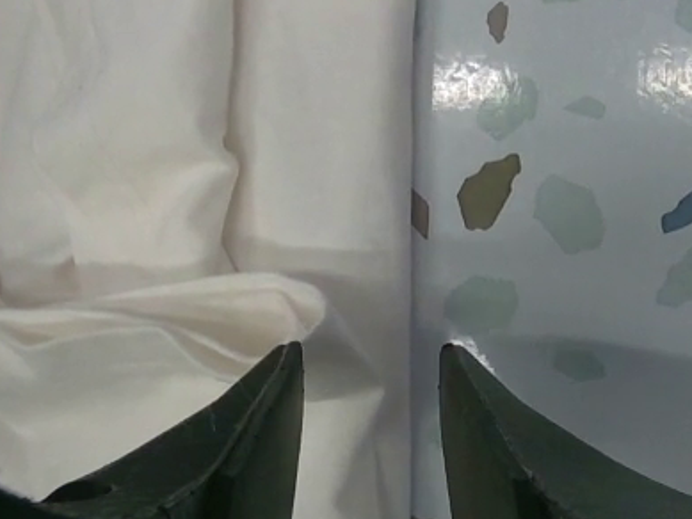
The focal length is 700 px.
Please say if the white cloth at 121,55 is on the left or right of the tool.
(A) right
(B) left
B
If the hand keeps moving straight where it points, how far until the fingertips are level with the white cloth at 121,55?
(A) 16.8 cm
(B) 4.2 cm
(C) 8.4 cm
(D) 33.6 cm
C
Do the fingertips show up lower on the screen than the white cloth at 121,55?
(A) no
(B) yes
B
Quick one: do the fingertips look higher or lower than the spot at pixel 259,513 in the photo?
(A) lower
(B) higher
B
